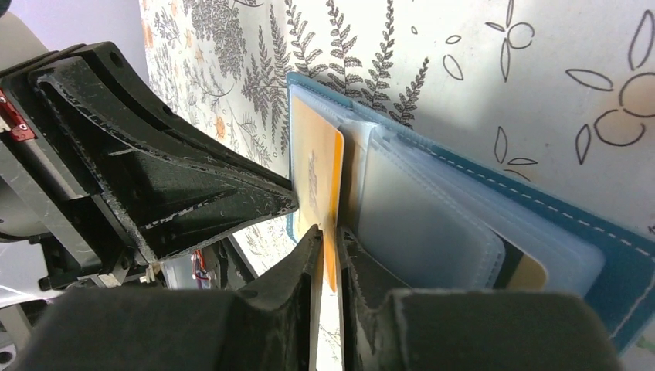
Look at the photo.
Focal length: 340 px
Give the lateral move that would center the gripper on the orange-tan card. Use cm. -> The lateral shift required before the jaws line up with the orange-tan card is 0.5 centimeters left.
Tool tip moves 6 centimeters along its heading. Still short of the orange-tan card afterwards? -> nope
